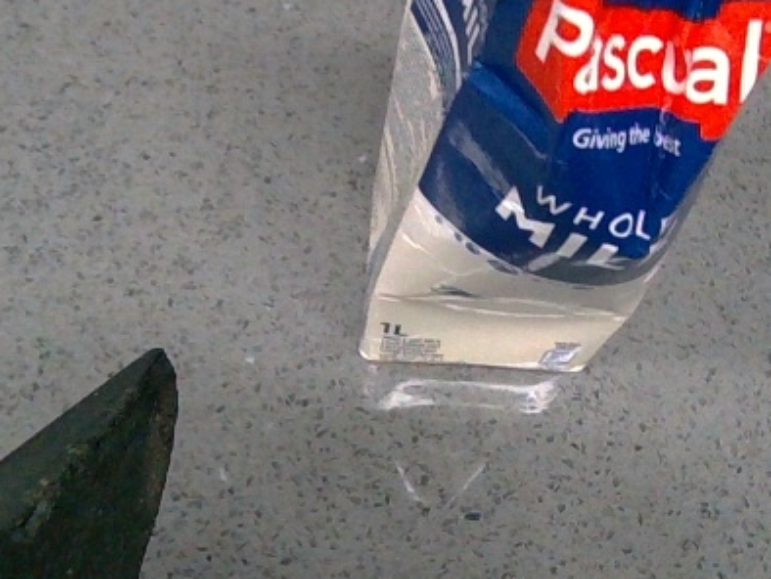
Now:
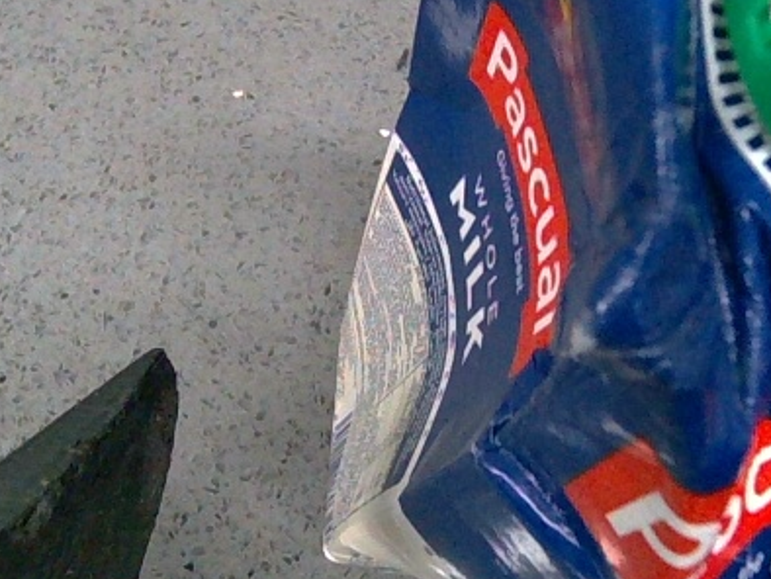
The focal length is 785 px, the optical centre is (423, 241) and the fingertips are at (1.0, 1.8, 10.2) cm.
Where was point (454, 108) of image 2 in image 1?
out of view
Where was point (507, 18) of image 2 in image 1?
out of view
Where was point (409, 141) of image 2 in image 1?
out of view
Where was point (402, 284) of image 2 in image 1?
[422, 93]
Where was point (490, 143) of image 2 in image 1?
out of view
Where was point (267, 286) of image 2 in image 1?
[312, 153]
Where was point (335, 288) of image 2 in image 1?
[369, 156]
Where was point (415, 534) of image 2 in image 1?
[430, 211]
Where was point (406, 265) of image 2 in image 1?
[425, 73]
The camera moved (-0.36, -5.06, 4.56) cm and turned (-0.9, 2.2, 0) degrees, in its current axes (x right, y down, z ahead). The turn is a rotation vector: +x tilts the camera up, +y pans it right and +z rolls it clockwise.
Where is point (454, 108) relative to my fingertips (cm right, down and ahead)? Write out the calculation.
Match in image 1: out of view, so can't triangulate
Depth by eye ≈ 12.0 cm
Right of the camera = (x - centre x) * depth / focal length = (454 - 423) * 12.0 / 785 = 0.5 cm
Down from the camera = (y - centre y) * depth / focal length = (108 - 241) * 12.0 / 785 = -2.0 cm
Offset = (right, down, depth) - fingertips = (0.5, -2.0, 12.0) - (1.0, 1.8, 10.2) = (-0.5, -3.8, 1.8) cm
Is that point where the fingertips would close? no
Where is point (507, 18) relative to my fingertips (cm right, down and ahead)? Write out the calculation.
Match in image 1: out of view, so can't triangulate
Depth by eye ≈ 9.5 cm
Right of the camera = (x - centre x) * depth / focal length = (507 - 423) * 9.5 / 785 = 1.0 cm
Down from the camera = (y - centre y) * depth / focal length = (18 - 241) * 9.5 / 785 = -2.7 cm
Offset = (right, down, depth) - fingertips = (1.0, -2.7, 9.5) - (1.0, 1.8, 10.2) = (0.0, -4.5, -0.7) cm
Is that point where the fingertips would close? no
